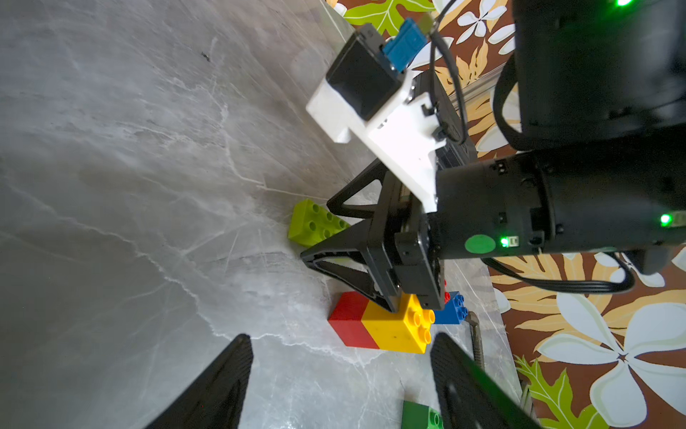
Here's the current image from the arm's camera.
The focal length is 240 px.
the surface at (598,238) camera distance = 11.7 centimetres
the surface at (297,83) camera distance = 26.6 centimetres
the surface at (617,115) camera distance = 9.6 centimetres
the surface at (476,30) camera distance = 52.1 centimetres
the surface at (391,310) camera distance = 16.6 centimetres
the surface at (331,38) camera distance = 34.7 centimetres
